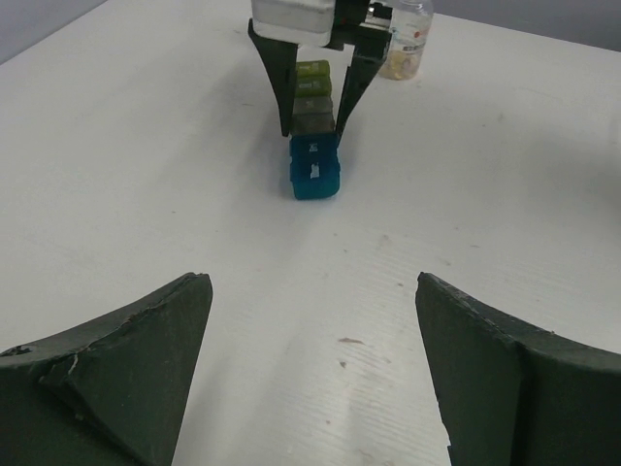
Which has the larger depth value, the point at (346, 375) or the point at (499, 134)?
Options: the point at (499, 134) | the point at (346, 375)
the point at (499, 134)
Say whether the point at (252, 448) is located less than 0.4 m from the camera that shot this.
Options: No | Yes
Yes
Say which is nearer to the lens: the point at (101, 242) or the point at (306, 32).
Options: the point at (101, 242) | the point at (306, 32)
the point at (306, 32)
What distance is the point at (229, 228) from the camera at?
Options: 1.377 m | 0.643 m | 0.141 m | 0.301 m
0.301 m
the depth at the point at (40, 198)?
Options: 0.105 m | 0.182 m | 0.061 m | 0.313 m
0.313 m
